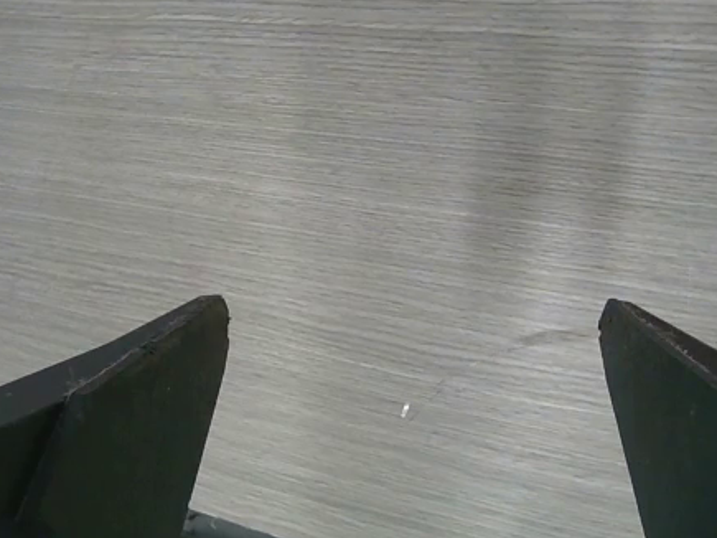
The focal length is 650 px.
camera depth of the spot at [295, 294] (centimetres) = 34.5
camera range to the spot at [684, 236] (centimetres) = 26.5
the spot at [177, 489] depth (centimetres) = 12.6
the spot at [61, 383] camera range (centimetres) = 9.7
